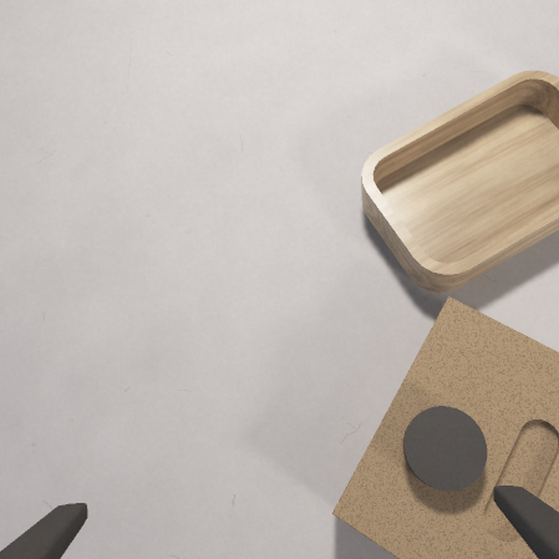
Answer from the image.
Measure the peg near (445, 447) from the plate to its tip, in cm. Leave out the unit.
1.5

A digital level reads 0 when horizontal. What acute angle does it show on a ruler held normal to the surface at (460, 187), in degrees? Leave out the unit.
90

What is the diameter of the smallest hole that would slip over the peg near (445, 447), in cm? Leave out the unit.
4.2

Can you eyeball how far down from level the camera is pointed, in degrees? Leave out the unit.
69

